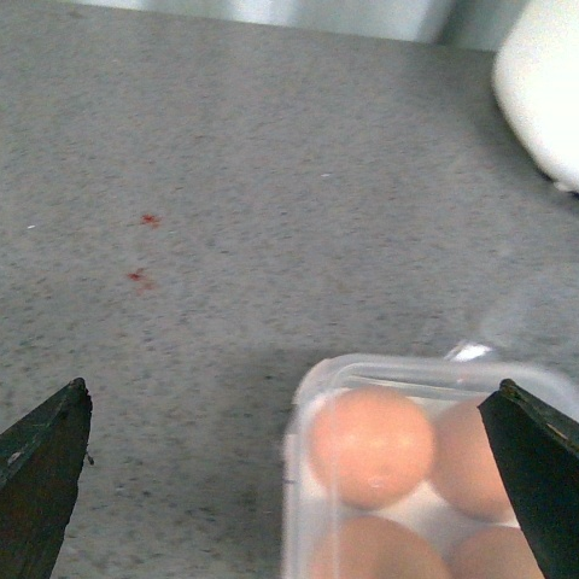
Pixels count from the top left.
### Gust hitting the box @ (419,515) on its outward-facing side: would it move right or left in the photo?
left

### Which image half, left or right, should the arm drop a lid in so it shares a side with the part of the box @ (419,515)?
right

